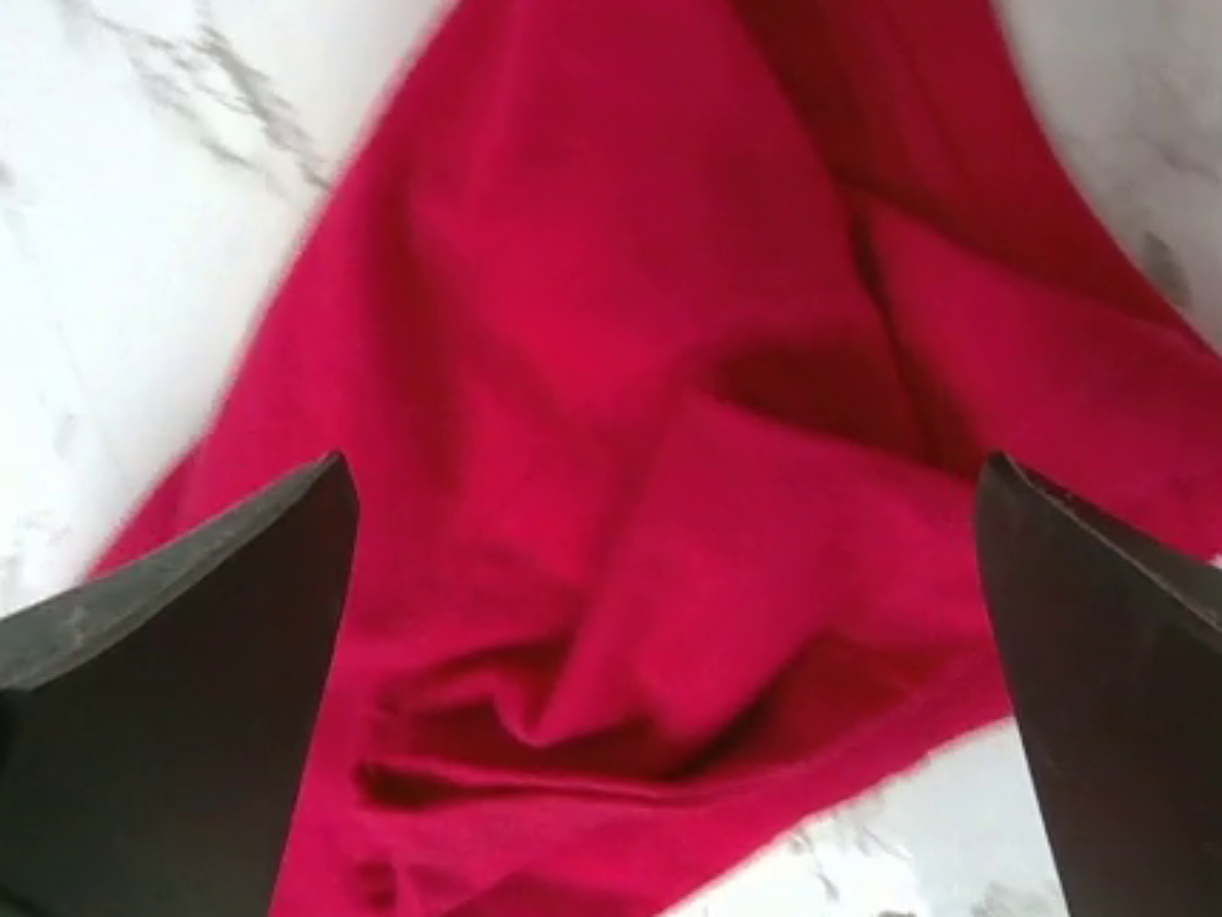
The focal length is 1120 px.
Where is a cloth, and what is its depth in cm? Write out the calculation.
Location: (683, 289)
Endpoints: (384, 118), (847, 794)
Apparent span = √((847 - 384)² + (794 - 118)²) = 819 px
Real span ≈ 15.1 cm
Distance from the camera = focal length × real span / apparent span = 1120 × 15.1 / 819 = 20.6 cm
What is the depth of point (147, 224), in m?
0.245
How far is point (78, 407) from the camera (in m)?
0.270
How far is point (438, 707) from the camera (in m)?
0.233
